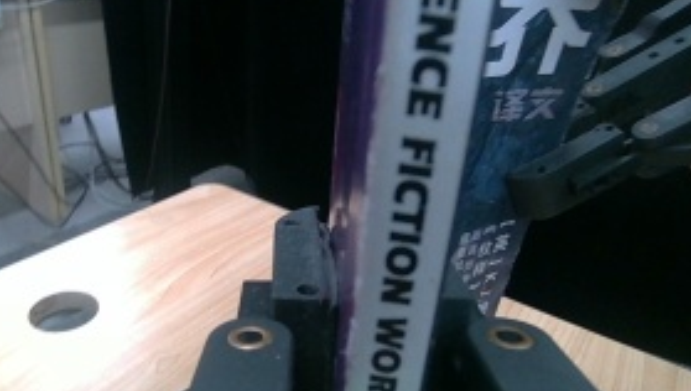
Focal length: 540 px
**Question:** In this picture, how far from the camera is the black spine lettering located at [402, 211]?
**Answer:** 56 millimeters.

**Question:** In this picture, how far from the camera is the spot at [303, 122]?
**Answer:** 1525 millimeters.

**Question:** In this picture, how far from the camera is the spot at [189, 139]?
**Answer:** 1509 millimeters.

